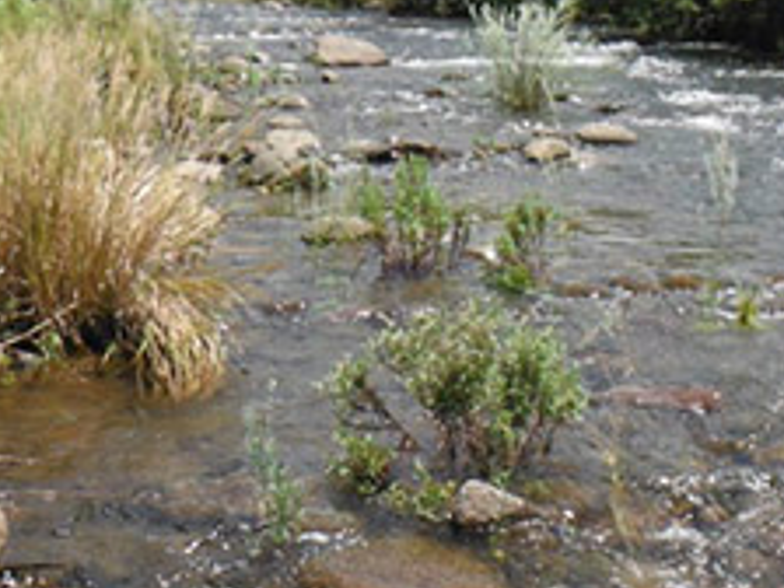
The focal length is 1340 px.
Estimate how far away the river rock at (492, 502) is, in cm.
512.5
